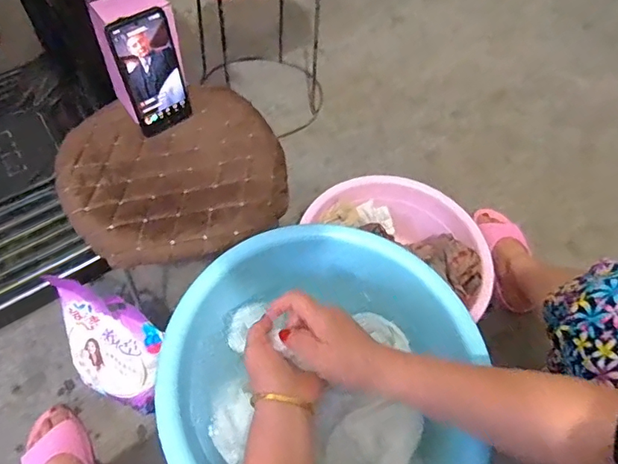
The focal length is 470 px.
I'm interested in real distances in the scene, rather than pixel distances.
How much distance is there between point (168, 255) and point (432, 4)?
61.62 inches

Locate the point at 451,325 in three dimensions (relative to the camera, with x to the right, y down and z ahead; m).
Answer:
(0.157, 0.102, 0.552)

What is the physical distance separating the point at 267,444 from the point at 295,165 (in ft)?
3.130

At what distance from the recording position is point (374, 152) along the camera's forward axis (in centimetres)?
128.6

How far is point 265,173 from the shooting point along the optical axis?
622mm

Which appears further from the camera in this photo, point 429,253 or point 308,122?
point 308,122

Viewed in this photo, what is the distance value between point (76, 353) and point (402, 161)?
3.007ft

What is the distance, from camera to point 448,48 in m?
1.650

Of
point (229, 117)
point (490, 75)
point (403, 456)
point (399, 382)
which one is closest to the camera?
point (399, 382)

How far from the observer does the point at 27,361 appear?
89.5cm

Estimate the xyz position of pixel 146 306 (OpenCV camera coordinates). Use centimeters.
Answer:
(-33.6, 15.2, 96.3)

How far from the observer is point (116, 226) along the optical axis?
1.807 ft

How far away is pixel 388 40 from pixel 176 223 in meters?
1.320

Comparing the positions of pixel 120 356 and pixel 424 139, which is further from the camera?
pixel 424 139

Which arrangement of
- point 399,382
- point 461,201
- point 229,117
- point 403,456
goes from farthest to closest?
point 461,201, point 229,117, point 403,456, point 399,382

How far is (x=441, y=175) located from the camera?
4.293ft

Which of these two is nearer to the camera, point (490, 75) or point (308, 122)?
point (308, 122)

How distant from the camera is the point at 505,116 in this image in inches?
58.18

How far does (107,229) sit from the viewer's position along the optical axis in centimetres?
56.0

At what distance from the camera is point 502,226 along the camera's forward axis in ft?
3.616

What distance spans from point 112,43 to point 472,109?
1.219 meters

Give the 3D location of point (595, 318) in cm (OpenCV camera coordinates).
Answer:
(34.3, 10.2, 61.2)

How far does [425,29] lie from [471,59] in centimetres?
19.3
